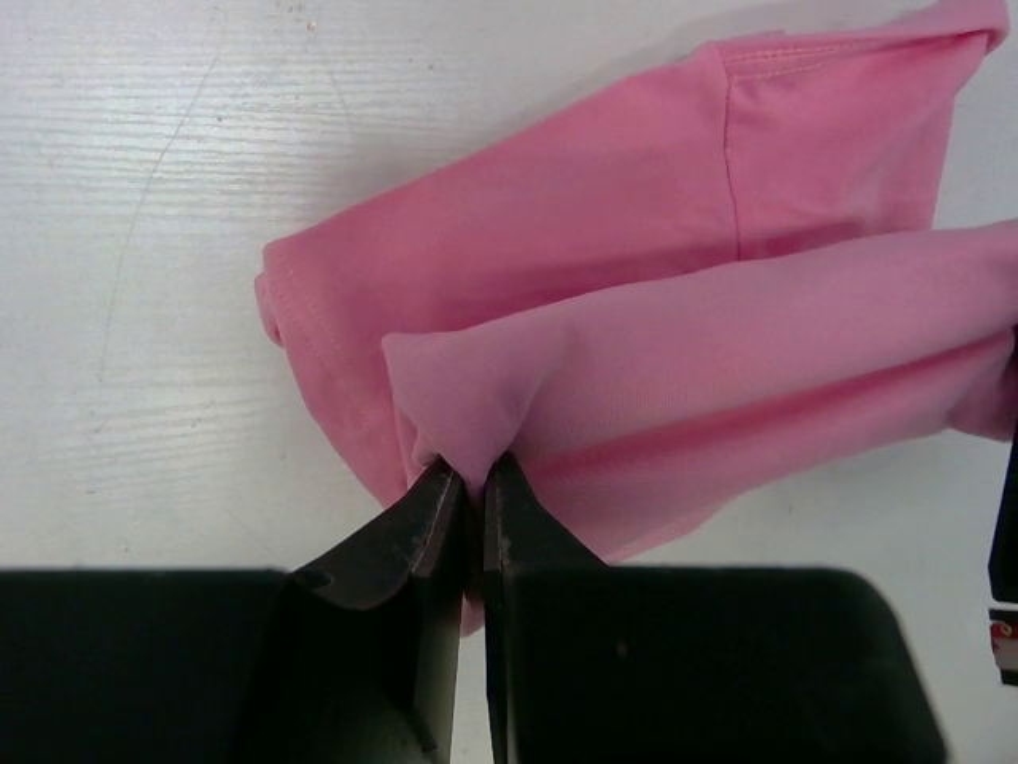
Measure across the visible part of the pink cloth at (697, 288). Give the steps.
Actual size ≈ 25.5 cm
Edge pixels: (311, 413), (931, 213)
Size in pixels = √((931 − 311)² + (413 − 213)²) = 651 px
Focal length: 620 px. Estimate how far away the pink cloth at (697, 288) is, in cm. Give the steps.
Depth = focal length × actual size / size in pixels = 620 × 25.5 / 651 = 24.3 cm
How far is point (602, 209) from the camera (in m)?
0.221
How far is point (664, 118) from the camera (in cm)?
21.8
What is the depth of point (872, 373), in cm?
19.1
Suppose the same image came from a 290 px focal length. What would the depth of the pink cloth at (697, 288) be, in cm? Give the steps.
Depth = focal length × actual size / size in pixels = 290 × 25.5 / 651 = 11.4 cm
